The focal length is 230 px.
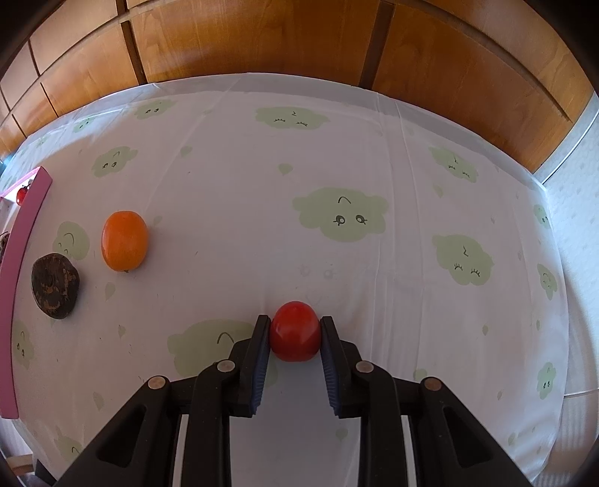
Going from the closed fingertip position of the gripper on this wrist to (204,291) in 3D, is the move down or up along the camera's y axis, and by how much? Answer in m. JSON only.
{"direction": "up", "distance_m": 0.019}

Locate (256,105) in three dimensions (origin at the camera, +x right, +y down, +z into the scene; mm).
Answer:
(-40, -163, 199)

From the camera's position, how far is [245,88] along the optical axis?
0.21m

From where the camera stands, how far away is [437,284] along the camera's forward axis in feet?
0.46

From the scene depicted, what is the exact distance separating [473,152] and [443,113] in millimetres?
86

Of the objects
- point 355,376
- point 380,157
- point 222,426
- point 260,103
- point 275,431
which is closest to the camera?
point 222,426

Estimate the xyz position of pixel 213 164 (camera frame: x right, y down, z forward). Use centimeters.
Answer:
(-6.5, -7.7, 16.4)

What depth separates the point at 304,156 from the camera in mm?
172

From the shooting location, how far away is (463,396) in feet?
0.36

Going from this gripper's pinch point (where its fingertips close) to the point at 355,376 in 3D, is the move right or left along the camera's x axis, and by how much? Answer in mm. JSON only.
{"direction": "right", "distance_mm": 20}

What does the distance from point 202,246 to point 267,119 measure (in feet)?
0.46

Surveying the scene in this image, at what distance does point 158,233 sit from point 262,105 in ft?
0.55

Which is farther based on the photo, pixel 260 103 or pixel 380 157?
pixel 260 103

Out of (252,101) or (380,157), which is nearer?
(380,157)

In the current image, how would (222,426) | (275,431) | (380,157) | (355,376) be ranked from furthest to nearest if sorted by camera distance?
1. (380,157)
2. (275,431)
3. (355,376)
4. (222,426)

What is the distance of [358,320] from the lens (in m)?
0.13

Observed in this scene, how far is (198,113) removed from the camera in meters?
0.19

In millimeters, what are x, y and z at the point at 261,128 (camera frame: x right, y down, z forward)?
(-30, -121, 183)

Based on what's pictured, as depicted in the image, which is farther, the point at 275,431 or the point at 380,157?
the point at 380,157

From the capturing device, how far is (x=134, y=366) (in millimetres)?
105

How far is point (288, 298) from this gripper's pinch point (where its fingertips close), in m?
0.02

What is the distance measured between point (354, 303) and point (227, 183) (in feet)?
0.40

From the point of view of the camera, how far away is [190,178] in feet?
0.52

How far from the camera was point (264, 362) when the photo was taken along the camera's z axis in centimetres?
9.6

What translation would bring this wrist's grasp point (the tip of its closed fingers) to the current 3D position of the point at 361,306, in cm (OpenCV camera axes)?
(3.8, -1.0, 0.1)

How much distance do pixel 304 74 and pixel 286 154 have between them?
194mm

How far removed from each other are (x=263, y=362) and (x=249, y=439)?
55 mm
